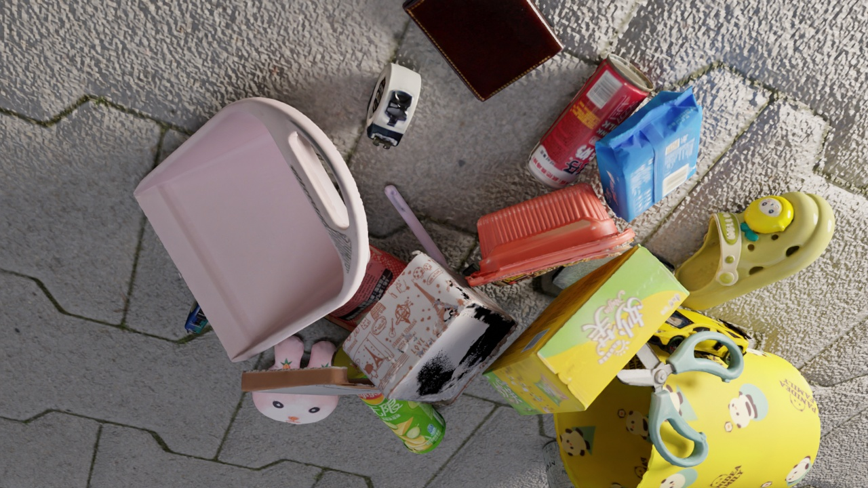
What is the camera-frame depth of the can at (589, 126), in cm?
60.9
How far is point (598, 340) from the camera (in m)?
0.62
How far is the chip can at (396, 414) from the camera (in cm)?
88.0
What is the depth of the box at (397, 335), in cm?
67.6
